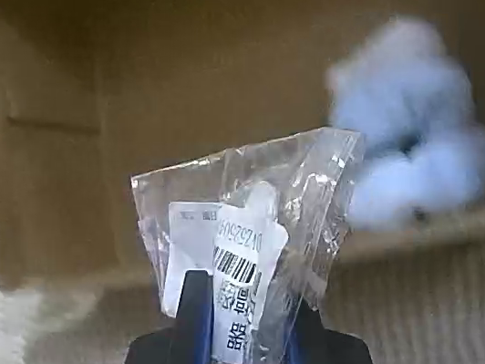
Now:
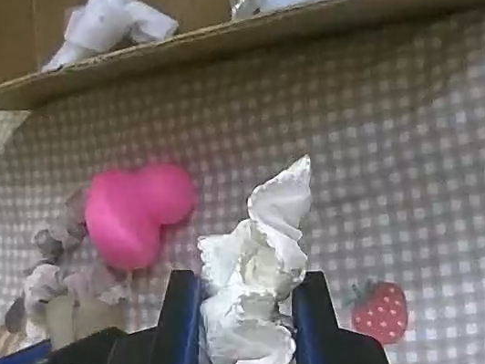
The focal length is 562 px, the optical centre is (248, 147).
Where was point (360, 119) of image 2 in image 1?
[435, 311]
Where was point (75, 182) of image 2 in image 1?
hidden
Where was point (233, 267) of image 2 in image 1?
out of view
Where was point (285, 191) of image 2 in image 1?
out of view
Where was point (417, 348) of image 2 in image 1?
out of view
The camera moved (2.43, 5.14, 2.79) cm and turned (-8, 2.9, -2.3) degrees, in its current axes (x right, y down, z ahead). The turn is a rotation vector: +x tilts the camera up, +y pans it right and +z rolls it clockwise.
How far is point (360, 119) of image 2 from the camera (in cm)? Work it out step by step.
In image 1: (435, 311)
Lens distortion: too large to triangulate
Estimated depth ≈ 21.2 cm
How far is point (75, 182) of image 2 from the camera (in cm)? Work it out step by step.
In image 1: hidden, so can't triangulate
Estimated depth ≈ 28.6 cm
